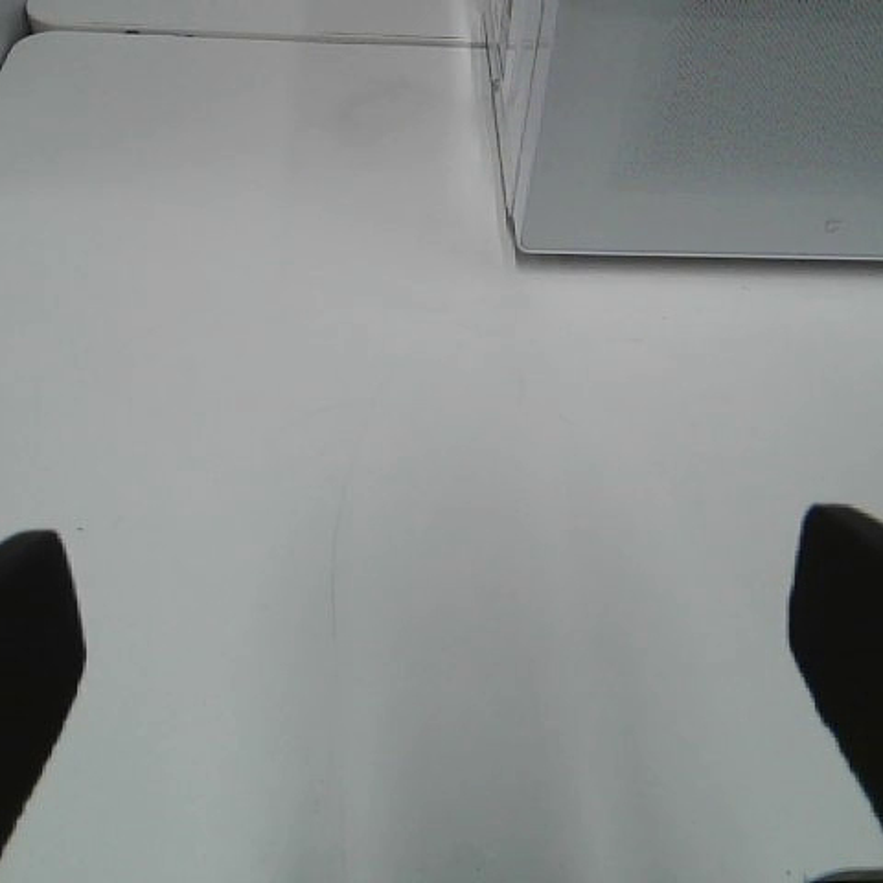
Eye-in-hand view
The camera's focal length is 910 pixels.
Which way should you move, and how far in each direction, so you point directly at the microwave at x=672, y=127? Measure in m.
right 0.123 / up 0.038
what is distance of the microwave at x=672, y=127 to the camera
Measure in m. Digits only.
0.460
